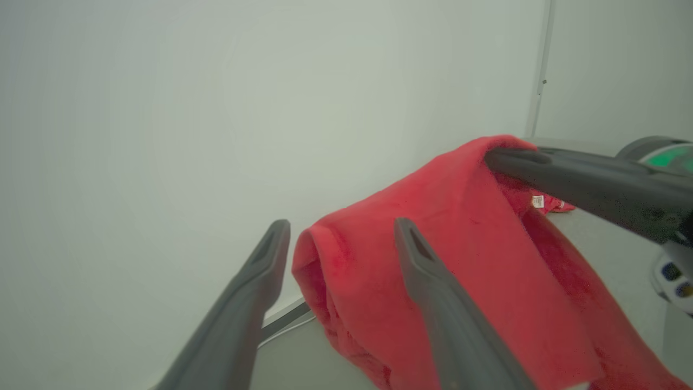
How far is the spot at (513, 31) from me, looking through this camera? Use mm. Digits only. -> 1047
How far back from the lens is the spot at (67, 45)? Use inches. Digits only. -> 13.3
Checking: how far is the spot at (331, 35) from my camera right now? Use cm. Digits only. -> 57.9
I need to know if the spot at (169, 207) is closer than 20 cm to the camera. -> no
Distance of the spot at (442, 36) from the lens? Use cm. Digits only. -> 79.4
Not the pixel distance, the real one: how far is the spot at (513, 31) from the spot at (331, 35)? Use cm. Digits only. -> 90.3
